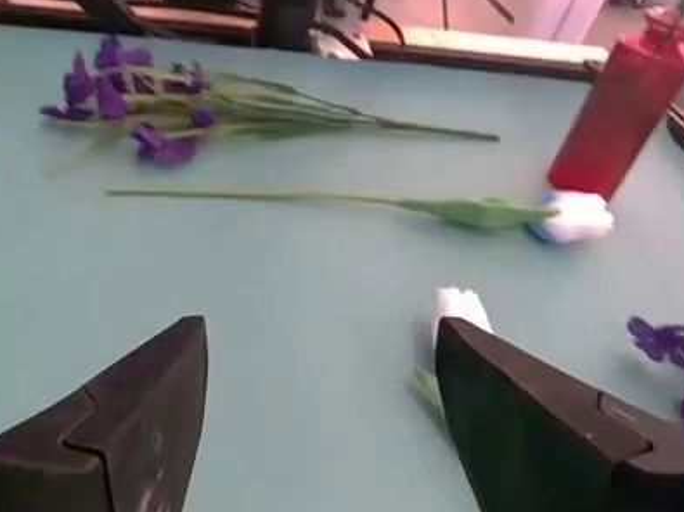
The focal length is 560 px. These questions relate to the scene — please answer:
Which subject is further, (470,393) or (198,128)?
(198,128)

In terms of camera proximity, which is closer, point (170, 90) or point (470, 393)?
point (470, 393)

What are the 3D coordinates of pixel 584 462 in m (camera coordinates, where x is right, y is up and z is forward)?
(0.027, -0.024, 0.068)

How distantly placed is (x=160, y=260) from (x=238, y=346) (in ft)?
0.254

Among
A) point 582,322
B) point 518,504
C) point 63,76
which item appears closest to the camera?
point 518,504

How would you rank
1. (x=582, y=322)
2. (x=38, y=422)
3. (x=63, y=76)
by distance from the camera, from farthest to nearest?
(x=63, y=76) → (x=582, y=322) → (x=38, y=422)

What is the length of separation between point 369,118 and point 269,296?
0.220 meters

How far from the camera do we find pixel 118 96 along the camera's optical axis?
0.401 meters

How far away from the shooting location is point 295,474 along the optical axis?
0.245m

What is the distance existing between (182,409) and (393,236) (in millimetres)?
304

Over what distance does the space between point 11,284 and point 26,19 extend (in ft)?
1.063

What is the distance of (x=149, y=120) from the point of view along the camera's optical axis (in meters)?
0.404

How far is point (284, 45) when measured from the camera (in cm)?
51.8

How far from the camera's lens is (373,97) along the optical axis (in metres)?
0.503

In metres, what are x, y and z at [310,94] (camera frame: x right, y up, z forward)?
(-0.027, 0.137, 0.473)

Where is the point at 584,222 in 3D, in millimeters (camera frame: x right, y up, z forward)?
(156, 22, 386)

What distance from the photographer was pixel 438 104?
52.0cm

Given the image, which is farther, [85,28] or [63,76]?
[85,28]

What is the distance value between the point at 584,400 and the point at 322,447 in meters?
0.198

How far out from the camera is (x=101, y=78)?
0.395m

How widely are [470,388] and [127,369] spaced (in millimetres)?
54

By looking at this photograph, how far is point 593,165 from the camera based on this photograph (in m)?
0.439

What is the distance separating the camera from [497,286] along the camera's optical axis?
1.187ft
